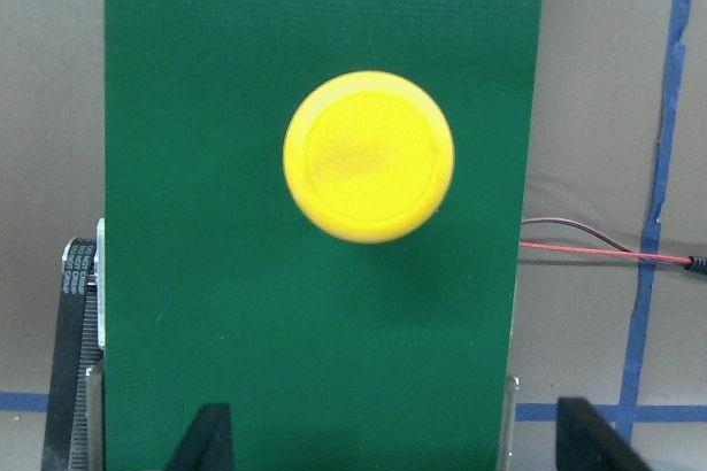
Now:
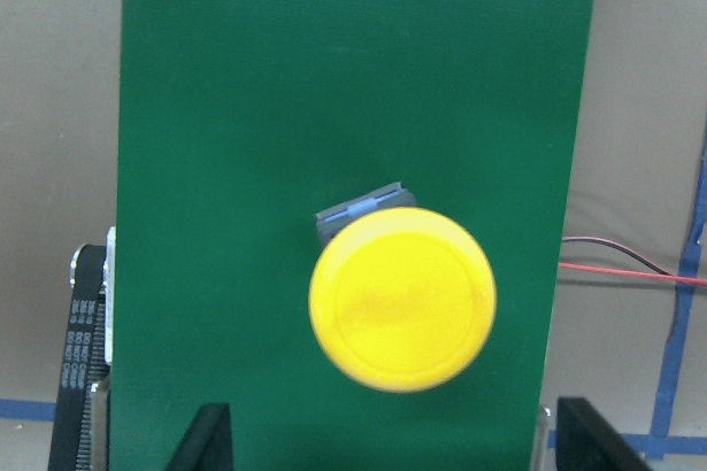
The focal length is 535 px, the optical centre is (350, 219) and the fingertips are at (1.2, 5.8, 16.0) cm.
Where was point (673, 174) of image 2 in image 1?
[631, 156]
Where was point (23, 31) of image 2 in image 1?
[9, 37]
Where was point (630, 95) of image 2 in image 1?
[587, 84]
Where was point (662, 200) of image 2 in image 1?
[622, 182]
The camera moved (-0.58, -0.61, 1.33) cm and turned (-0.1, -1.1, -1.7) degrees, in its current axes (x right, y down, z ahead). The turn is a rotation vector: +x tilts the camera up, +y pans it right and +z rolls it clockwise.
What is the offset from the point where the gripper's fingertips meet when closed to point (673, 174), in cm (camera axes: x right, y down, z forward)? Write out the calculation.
Same point in image 1: (631, 156)
Lens distortion: small
Without the rotation = (631, 156) rotated by (0.1, 1.1, 1.7) degrees = (646, 163)
Shift in x = 646 − 673 = -27 px
Pixels from centre = 646 − 350 = 296 px
Depth = (focal length × move right − pixels from centre × move ahead) / shift = (535 × (-0.58) − 296 × 1.33) / (-27) = (-310.3 − 393.68) / (-27) = -703.98 / (-27) = 26.1 cm
Right of the camera = (x − centre x) × depth / focal length = (673 − 350) × 26.1 / 535 = 15.8 cm
Down from the camera = (y − centre y) × depth / focal length = (174 − 219) × 26.1 / 535 = -2.2 cm
Offset = (right, down, depth) − fingertips = (15.8, -2.2, 26.1) − (1.2, 5.8, 16.0) = (14.6, -8.0, 10.1) cm
If I closed now, would that point be between the fingertips? no
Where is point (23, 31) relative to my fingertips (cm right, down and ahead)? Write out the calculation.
Same point in image 1: (9, 37)
Lens distortion: small
Without the rotation = (9, 37) rotated by (0.1, 1.1, 1.7) degrees = (29, 28)
Shift in x = 29 − 23 = 6 px, too small to triangulate
Estimated depth ≈ 23.3 cm
Right of the camera = (x − centre x) × depth / focal length = (23 − 350) × 23.3 / 535 = -14.2 cm
Down from the camera = (y − centre y) × depth / focal length = (31 − 219) × 23.3 / 535 = -8.2 cm
Offset = (right, down, depth) − fingertips = (-14.2, -8.2, 23.3) − (1.2, 5.8, 16.0) = (-15.4, -14.0, 7.3) cm
If I closed now, would that point be between the fingertips? no
